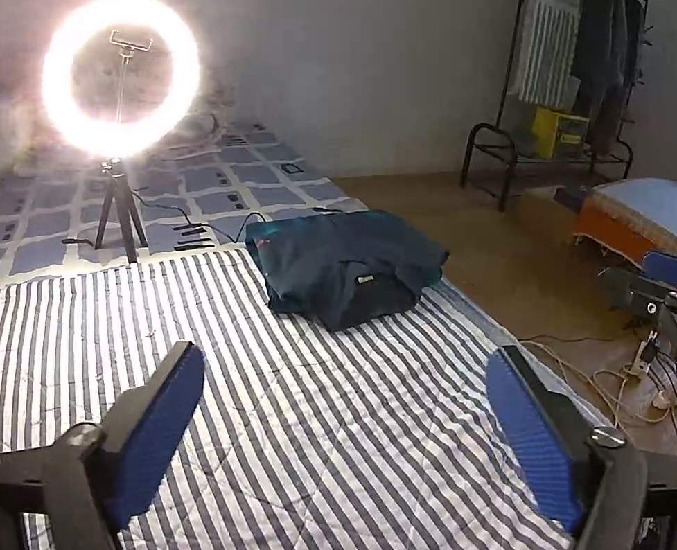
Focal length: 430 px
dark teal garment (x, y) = (350, 269)
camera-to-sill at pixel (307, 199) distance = Sill not found
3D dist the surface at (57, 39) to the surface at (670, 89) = 367.2 cm
